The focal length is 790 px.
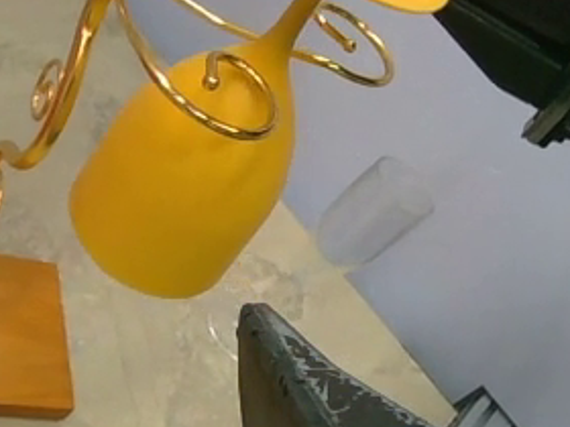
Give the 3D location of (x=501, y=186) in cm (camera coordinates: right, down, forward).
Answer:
(20.0, -2.7, 79.0)

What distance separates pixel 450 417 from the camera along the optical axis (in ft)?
2.689

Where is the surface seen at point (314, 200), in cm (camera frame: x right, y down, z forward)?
(2.9, -1.5, 90.0)

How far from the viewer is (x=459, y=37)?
0.293 m

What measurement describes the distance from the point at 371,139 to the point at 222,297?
0.247 metres

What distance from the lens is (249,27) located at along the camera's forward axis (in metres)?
0.881

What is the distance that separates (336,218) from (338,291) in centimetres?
22.6

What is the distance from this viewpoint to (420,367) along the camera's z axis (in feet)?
2.902

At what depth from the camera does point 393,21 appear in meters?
0.796

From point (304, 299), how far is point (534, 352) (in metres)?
0.228

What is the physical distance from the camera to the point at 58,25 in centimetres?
81.4

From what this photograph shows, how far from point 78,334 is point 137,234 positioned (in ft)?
0.971

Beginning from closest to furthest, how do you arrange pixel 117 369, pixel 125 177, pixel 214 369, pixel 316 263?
pixel 125 177
pixel 117 369
pixel 214 369
pixel 316 263

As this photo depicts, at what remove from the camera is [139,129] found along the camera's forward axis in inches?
12.22

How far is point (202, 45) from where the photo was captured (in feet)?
2.993

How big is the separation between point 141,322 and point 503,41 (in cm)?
42.6

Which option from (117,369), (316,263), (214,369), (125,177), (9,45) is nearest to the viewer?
(125,177)

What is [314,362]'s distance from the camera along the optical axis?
115mm

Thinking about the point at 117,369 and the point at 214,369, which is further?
the point at 214,369

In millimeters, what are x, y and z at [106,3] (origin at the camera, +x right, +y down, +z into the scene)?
(-79, -93, 341)

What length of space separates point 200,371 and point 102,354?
8.9 centimetres

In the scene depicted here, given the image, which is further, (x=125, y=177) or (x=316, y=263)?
(x=316, y=263)
